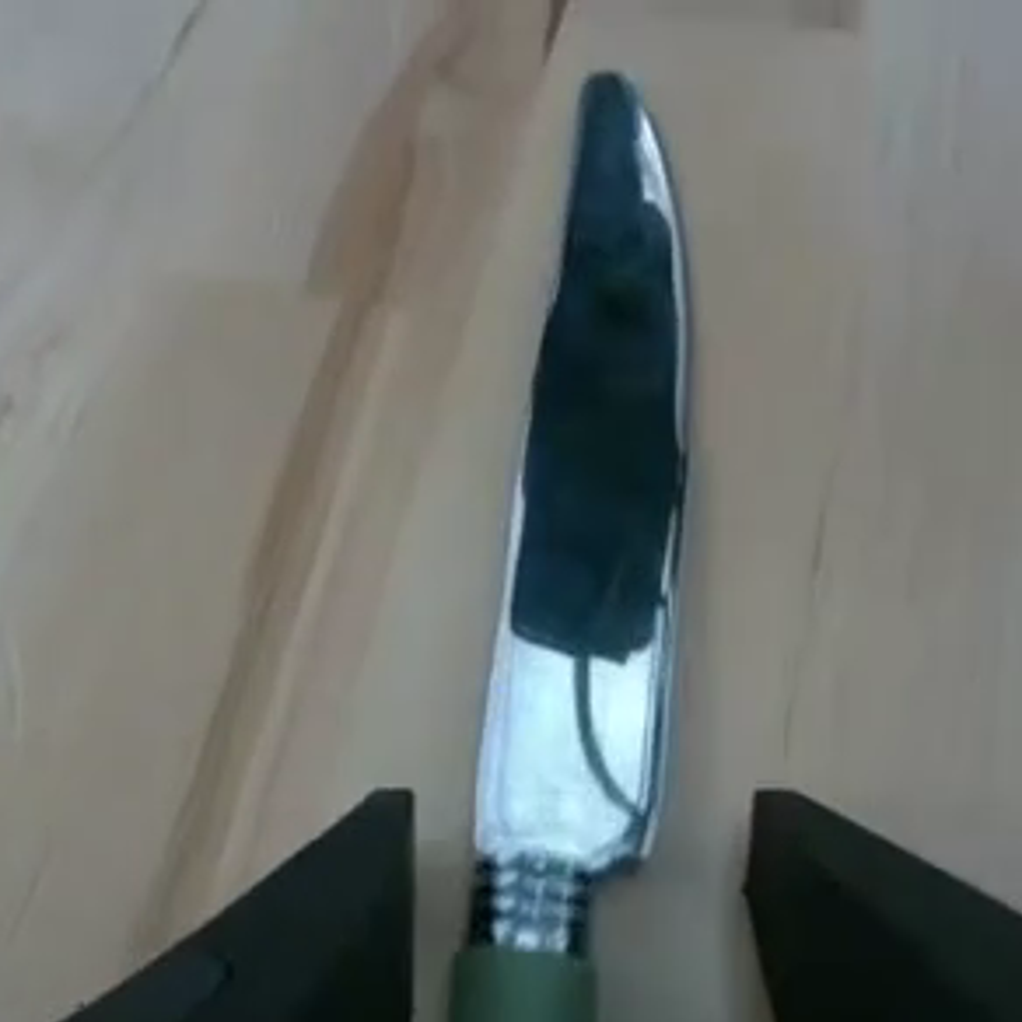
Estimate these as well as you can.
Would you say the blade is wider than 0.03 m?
No.
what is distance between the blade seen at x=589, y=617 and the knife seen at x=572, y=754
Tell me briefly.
From the blade seen at x=589, y=617 to the knife seen at x=572, y=754 it is 0.012 m.
